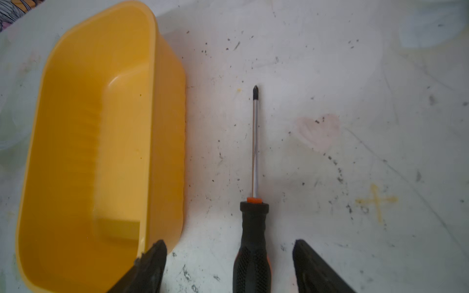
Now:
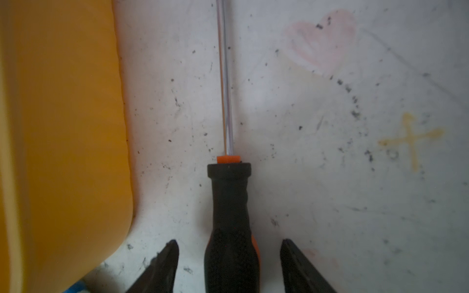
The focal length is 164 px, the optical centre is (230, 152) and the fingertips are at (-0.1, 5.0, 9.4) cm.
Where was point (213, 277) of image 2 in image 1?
[240, 283]
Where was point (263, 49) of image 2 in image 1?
[280, 130]
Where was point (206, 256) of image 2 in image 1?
[235, 266]
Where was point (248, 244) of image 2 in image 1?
[264, 259]
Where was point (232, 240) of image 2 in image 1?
[254, 256]
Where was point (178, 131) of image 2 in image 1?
[219, 175]
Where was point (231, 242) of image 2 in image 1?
[253, 258]
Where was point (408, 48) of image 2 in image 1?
[373, 143]
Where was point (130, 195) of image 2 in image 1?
[181, 215]
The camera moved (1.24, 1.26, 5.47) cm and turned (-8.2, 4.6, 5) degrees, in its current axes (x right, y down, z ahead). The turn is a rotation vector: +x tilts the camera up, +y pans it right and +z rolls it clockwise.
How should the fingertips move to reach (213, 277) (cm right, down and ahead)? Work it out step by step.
Same point in image 1: (240, 283)
Lens distortion: small, but non-square pixels can throw off triangulation
Depth ≈ 8.0 cm
Right of the camera ≈ -0.8 cm
Down from the camera ≈ 5.6 cm
Offset = (right, down, depth) - fingertips = (-0.8, 5.6, 8.0) - (-0.1, 5.0, 9.4) = (-0.7, 0.6, -1.4) cm
Is that point where the fingertips would close? yes
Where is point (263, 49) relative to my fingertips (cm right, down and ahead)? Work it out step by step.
Same point in image 1: (280, 130)
Lens distortion: small
Without the rotation = (280, 130) rotated by (8.2, -4.6, -5) degrees = (264, 102)
Disparity in y = 102 - 49 = 53 px
Pixels from centre = 102 - 152 = -50 px
Depth = (focal length * move down - pixels from centre * move ahead) / disparity = (164 * 1.26 - (-50) * 5.47) / 53 = (206.64 - (-273.5)) / 53 = 480.14 / 53 = 9.1 cm
Right of the camera ≈ 1.8 cm
Down from the camera ≈ -5.4 cm
Offset = (right, down, depth) - fingertips = (1.8, -5.4, 9.1) - (-0.1, 5.0, 9.4) = (1.9, -10.4, -0.3) cm
Is that point where the fingertips would close? no
